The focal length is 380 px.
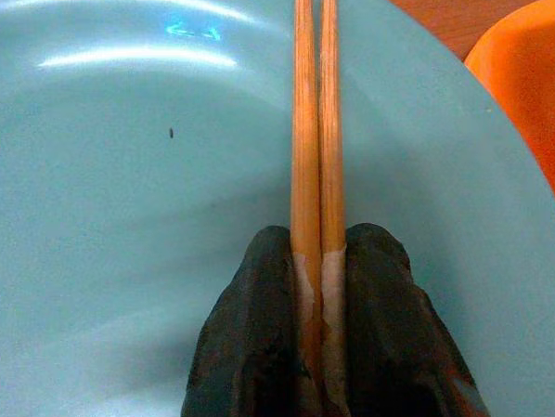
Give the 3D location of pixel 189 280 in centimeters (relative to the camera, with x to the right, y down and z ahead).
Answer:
(-2.3, 1.9, 10.0)

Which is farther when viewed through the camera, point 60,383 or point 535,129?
point 535,129

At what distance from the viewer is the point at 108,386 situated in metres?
0.087

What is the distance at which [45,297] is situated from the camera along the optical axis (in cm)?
9.6

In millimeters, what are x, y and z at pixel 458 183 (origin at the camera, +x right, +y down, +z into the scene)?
(50, -7, 102)

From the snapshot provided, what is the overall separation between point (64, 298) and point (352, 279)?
0.239 ft

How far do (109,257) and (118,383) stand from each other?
0.032 m

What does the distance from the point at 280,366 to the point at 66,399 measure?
0.057 m

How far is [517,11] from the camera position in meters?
0.177

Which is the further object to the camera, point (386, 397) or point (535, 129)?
point (535, 129)

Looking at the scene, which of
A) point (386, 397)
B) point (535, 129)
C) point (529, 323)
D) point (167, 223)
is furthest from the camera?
point (535, 129)

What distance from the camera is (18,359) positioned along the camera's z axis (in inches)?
3.49

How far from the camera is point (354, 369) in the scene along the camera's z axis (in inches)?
2.73

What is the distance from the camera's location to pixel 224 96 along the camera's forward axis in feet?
0.412

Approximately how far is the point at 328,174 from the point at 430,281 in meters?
0.040

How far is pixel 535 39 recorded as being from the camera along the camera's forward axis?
6.80 inches

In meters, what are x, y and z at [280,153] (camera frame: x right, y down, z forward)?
(0.001, -0.018, 0.119)

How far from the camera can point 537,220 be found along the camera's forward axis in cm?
9.5

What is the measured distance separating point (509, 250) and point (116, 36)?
0.444 feet

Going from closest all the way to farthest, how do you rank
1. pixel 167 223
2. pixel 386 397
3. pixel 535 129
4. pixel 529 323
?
pixel 386 397 < pixel 529 323 < pixel 167 223 < pixel 535 129

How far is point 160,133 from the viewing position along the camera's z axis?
11.8cm

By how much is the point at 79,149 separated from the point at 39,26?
0.043 metres
